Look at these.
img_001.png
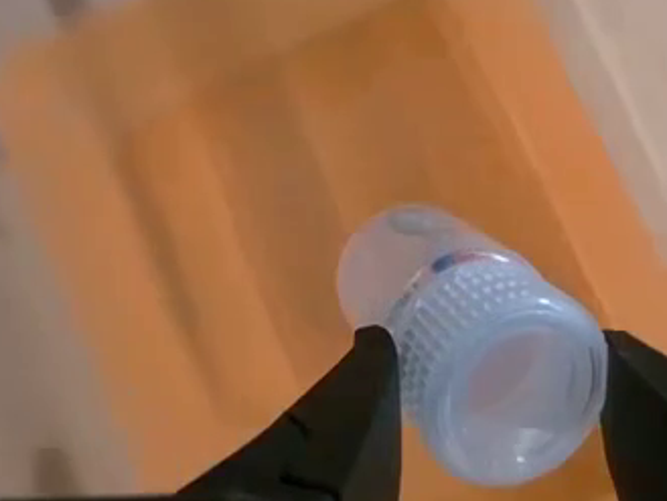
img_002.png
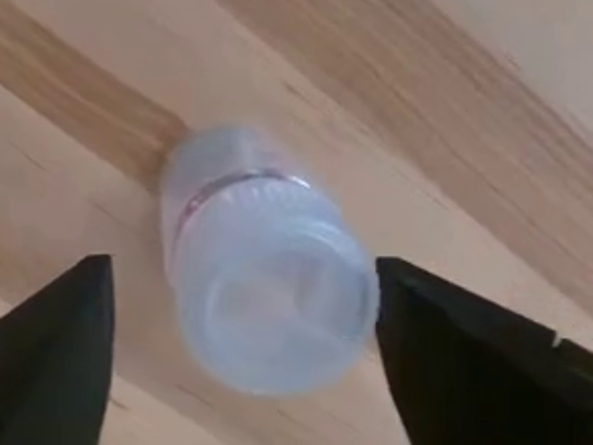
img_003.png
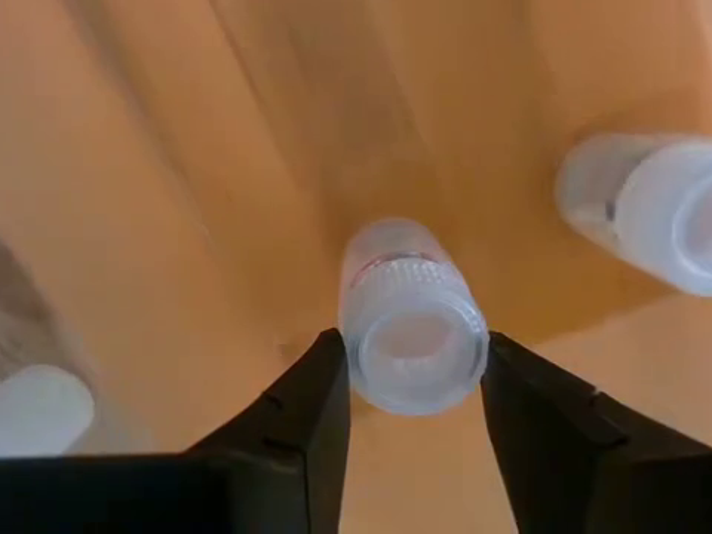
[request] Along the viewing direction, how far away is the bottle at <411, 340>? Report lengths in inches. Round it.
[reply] 4 in
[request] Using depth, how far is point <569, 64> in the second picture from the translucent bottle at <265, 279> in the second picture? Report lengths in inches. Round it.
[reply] 4 in
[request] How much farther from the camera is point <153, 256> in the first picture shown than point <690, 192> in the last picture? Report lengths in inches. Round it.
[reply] 8 in
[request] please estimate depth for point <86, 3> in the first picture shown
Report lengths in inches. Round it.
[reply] 13 in
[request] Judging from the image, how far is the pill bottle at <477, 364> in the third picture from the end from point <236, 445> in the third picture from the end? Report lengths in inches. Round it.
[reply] 8 in
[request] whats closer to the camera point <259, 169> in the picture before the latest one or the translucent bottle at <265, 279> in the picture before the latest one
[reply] The translucent bottle at <265, 279> in the picture before the latest one
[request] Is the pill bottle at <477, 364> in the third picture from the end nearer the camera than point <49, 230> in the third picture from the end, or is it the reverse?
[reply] The pill bottle at <477, 364> in the third picture from the end
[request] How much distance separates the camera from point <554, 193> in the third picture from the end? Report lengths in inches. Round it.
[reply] 11 in
